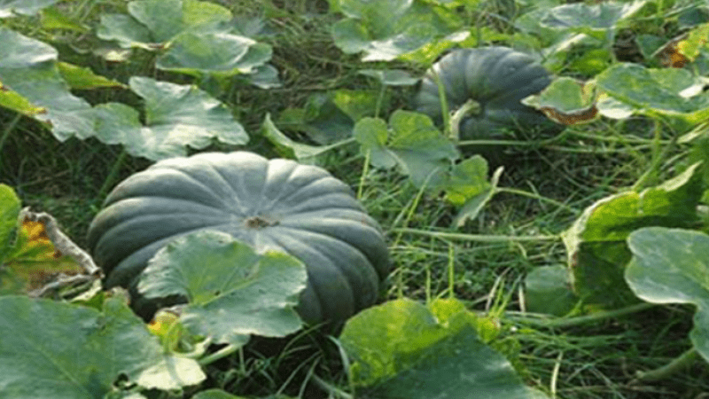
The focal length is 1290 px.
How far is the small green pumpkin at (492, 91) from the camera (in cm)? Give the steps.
Edge pixels: (417, 92), (550, 83)
Real size ≈ 30.6 cm
Size in pixels = sqrt((550 - 417)^2 + (92 - 83)^2) = 133 px
Distance from the camera = focal length * real size / size in pixels = 1290 * 30.6 / 133 = 296.8 cm
